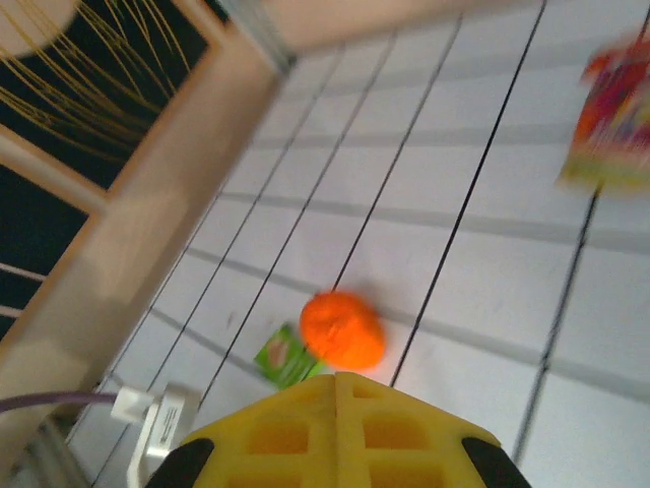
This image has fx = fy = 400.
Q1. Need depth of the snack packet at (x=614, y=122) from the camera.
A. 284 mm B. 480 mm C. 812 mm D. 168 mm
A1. A

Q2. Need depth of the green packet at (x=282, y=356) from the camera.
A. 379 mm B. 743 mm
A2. A

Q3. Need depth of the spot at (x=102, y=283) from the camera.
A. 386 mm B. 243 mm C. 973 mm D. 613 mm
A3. D

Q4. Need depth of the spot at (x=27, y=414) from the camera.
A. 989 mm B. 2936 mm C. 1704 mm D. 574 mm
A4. D

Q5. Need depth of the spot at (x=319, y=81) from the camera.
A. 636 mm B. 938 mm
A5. A

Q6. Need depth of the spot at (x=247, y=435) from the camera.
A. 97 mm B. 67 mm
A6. B

